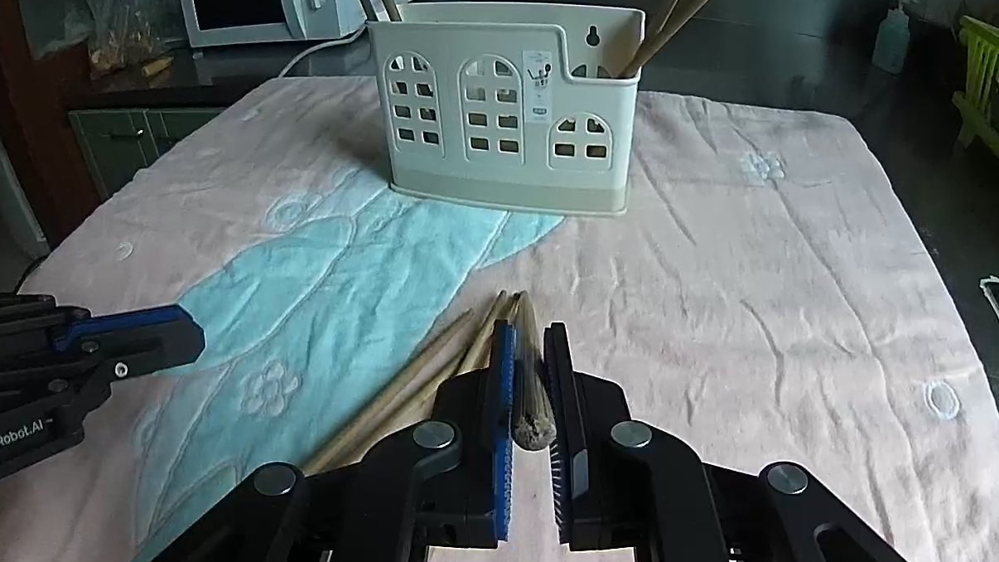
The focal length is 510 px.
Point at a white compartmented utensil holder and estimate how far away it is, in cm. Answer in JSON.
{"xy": [503, 103], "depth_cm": 34.6}
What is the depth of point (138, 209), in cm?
40.3
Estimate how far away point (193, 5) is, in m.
0.87
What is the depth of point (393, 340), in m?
0.29
